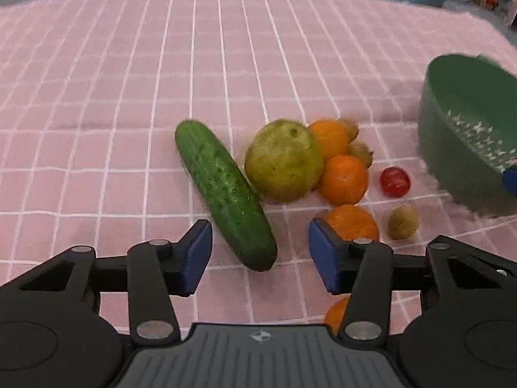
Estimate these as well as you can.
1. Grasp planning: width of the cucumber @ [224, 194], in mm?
37 mm
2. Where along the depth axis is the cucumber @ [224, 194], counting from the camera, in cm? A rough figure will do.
26 cm
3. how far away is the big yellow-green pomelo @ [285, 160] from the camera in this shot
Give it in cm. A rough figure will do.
25 cm
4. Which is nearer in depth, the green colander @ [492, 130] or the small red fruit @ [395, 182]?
the small red fruit
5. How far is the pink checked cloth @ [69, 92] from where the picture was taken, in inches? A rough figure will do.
14 in
